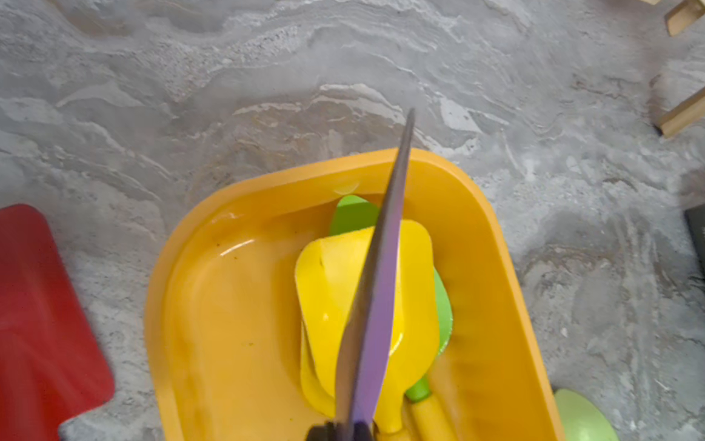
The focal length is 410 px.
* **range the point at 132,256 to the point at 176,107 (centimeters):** 7.7
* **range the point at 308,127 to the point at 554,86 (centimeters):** 21.3
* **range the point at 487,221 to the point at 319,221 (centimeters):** 8.9
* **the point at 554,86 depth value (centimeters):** 33.0
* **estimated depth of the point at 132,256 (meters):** 0.196
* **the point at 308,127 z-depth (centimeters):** 24.2
